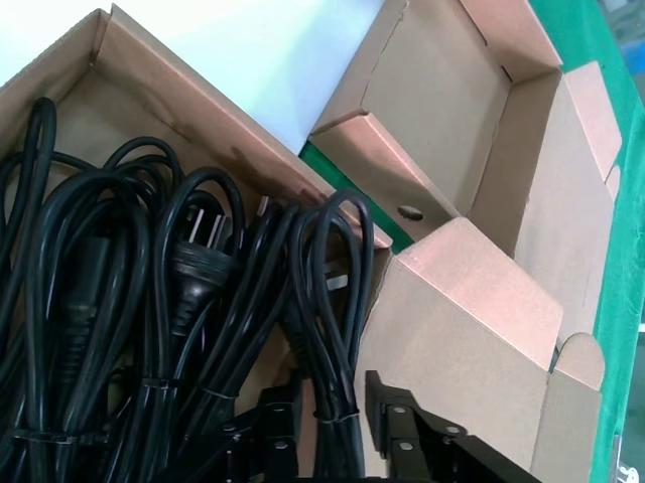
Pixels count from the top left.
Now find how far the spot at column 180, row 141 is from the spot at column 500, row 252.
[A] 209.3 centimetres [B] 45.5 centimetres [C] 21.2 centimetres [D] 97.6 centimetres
C
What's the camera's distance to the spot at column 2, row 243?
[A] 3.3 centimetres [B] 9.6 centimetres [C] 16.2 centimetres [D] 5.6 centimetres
C
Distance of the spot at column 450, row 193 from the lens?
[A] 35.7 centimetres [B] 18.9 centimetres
A
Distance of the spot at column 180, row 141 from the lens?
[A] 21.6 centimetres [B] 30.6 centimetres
A
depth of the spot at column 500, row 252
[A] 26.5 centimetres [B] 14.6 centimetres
A
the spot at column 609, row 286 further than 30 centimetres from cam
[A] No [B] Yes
B
